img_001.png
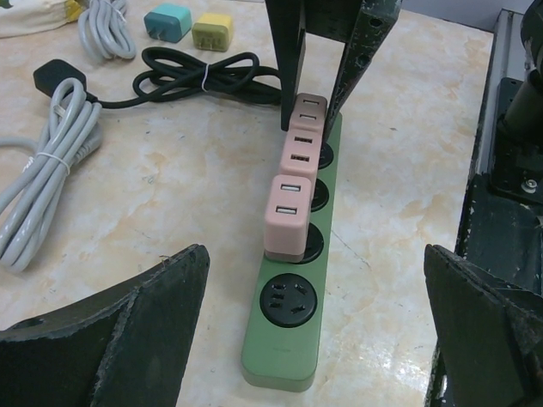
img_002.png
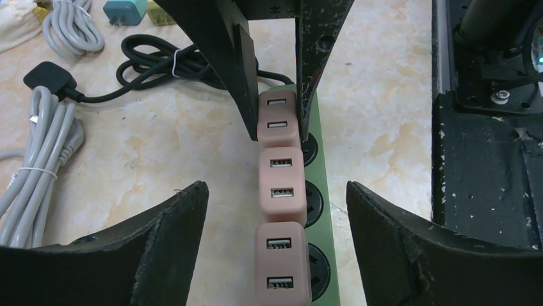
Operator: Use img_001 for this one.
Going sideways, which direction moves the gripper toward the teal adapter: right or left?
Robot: Left
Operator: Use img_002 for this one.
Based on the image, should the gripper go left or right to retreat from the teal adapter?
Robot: Right
